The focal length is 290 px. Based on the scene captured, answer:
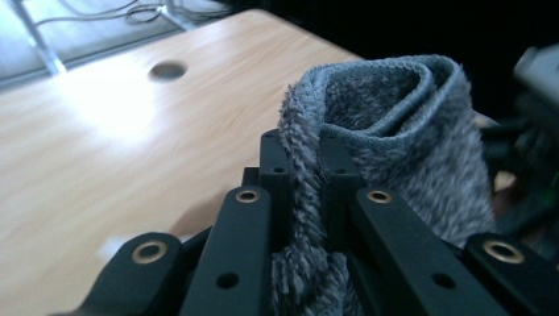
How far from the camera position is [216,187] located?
0.281 m

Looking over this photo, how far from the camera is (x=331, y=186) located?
0.085 m

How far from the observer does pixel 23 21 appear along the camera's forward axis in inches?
56.46

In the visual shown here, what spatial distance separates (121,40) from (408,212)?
197.4 centimetres

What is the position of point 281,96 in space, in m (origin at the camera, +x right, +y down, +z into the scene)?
(0.002, -0.083, 0.384)

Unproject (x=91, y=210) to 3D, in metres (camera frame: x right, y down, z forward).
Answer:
(-0.168, 0.046, 0.254)

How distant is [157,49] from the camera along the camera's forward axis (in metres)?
0.440

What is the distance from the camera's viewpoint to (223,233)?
6.3 centimetres

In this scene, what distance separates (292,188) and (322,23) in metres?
1.267

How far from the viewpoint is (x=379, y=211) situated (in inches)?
2.82

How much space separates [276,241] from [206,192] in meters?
0.201

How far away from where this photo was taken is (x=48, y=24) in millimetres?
1690

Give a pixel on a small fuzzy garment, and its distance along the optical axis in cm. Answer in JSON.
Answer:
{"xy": [402, 132], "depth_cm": 12.4}

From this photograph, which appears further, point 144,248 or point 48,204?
point 48,204

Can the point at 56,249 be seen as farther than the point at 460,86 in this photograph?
Yes

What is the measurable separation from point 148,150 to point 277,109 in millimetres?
160

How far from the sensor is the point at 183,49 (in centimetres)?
44.6

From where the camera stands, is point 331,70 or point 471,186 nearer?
point 471,186
